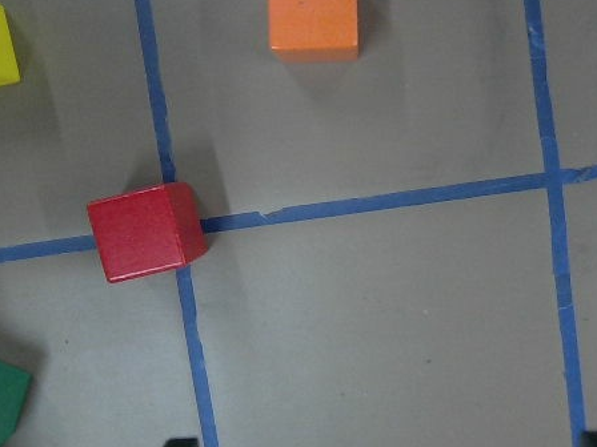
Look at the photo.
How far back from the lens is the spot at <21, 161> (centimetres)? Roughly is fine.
I'd estimate 42 centimetres.
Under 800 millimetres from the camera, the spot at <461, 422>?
Yes
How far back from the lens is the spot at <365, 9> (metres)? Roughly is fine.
About 0.39 metres.
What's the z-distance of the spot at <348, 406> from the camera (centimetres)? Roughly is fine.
The depth is 41 centimetres.
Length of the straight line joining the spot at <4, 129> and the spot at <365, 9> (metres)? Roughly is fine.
Roughly 0.25 metres in a straight line.
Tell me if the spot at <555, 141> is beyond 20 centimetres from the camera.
Yes
